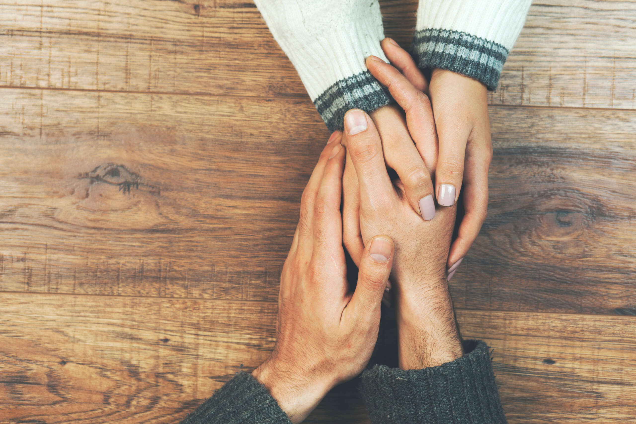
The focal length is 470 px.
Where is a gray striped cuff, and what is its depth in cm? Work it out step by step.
Pixel: (460, 55)
Opposite edges: (413, 42), (502, 66)
Apparent span = √((502 - 413)² + (66 - 42)²) = 92 px
True span ≈ 7.6 cm
Distance = focal length · true span / apparent span = 470 · 7.6 / 92 = 38.8 cm
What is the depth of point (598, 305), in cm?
45.2
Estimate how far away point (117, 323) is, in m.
0.449
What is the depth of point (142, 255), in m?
0.451
